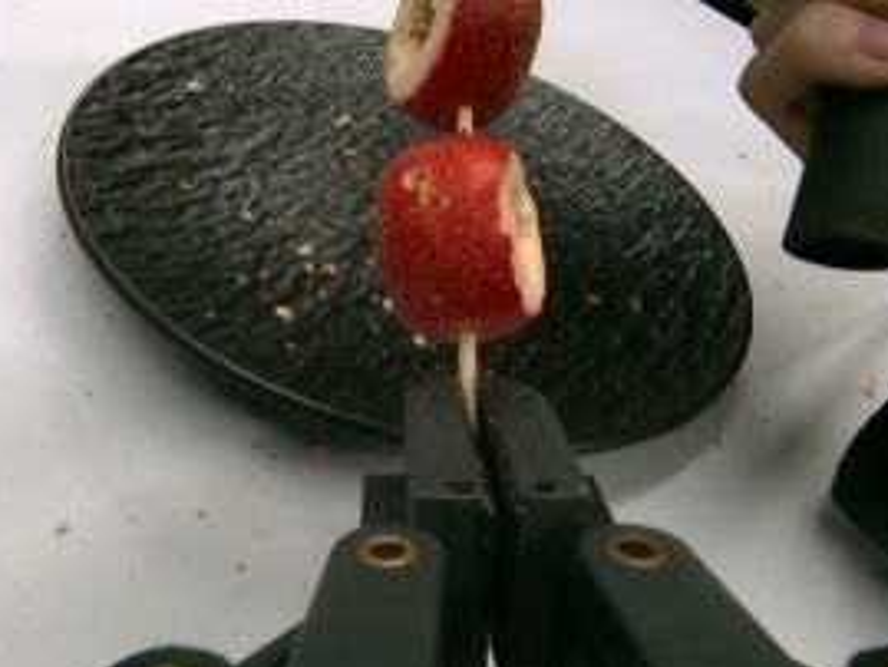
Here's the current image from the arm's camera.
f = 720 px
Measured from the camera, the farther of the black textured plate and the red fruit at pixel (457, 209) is the black textured plate.
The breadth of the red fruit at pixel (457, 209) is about 0.021 m.
